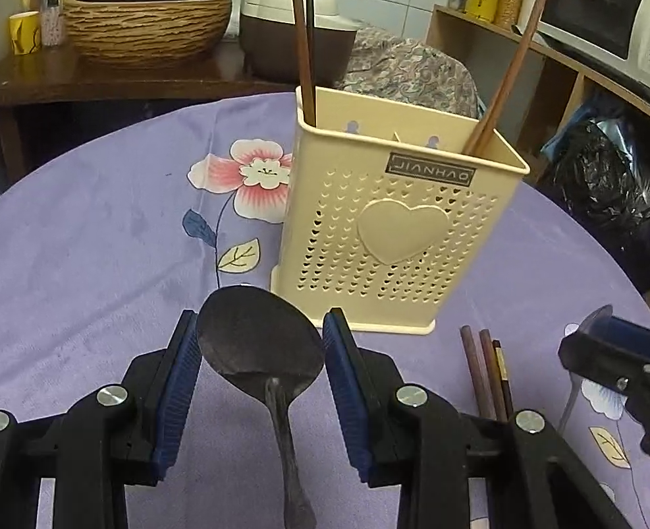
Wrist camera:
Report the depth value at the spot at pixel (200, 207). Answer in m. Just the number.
0.369
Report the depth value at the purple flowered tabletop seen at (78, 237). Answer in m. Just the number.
0.303
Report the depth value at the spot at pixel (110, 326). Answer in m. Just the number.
0.252
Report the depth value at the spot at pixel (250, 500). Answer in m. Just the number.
0.195
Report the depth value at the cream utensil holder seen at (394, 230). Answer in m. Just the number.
0.239
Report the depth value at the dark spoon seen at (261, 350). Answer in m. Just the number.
0.121
